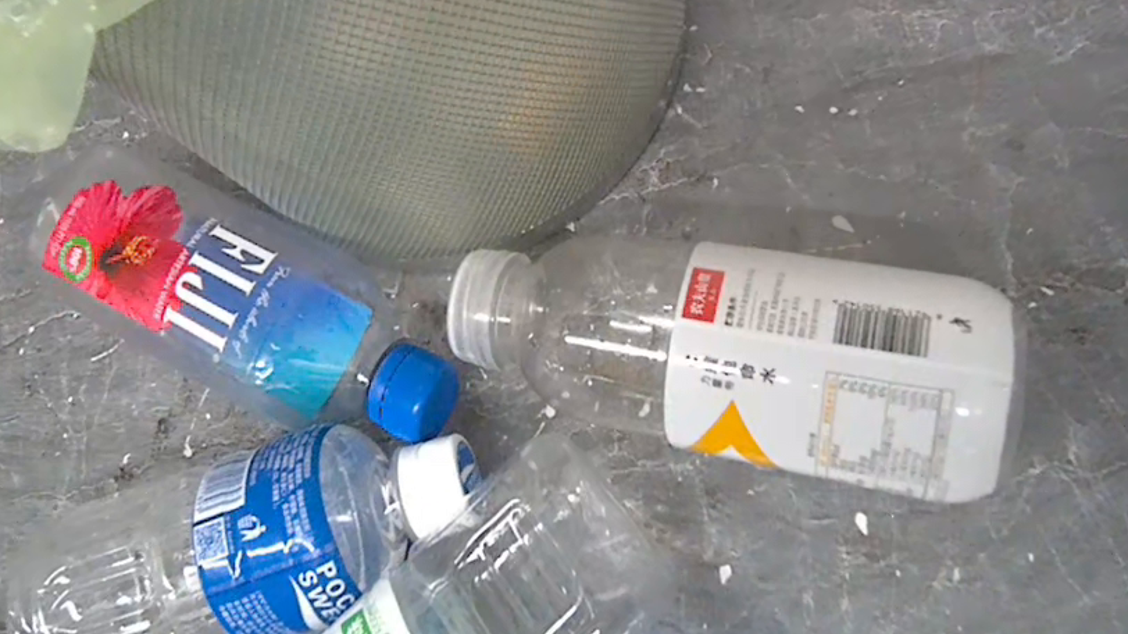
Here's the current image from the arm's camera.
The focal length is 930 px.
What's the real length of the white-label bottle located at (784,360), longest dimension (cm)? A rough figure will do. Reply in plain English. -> Judging from the image, the white-label bottle located at (784,360) is about 19 cm long.
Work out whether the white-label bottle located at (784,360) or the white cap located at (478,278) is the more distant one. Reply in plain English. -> Of the white-label bottle located at (784,360) and the white cap located at (478,278), the one farther from the camera is the white cap.
